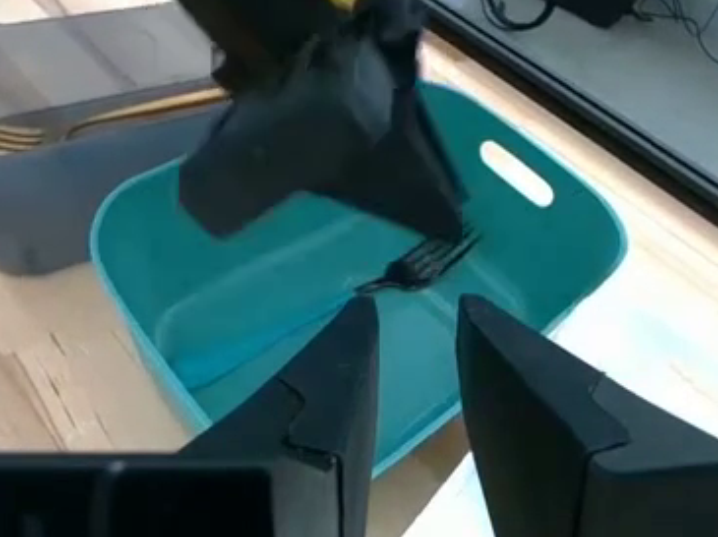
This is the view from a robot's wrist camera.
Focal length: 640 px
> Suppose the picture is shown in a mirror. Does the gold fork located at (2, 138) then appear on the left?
no
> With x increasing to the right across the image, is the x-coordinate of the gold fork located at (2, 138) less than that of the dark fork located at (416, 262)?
yes
